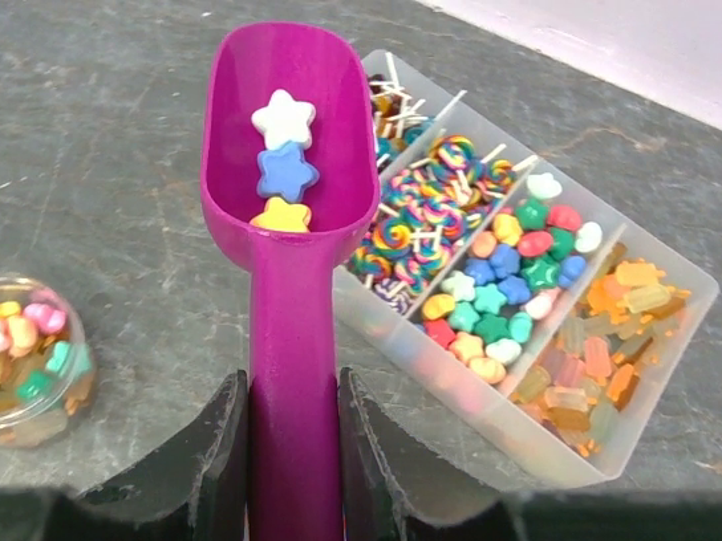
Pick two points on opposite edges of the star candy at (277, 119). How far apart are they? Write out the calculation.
True size ~ 2.2 cm
Opposite edges: (253, 116), (309, 124)
Size in pixels = sqrt((309 - 253)**2 + (124 - 116)**2) = 57 px
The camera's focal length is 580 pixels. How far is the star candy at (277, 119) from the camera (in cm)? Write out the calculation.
Depth = focal length * true size / size in pixels = 580 * 2.2 / 57 = 22.4 cm
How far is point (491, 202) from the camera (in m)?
0.42
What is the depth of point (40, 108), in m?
0.43
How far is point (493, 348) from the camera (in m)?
0.37
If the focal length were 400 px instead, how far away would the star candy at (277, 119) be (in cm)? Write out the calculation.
Depth = focal length * true size / size in pixels = 400 * 2.2 / 57 = 15.4 cm
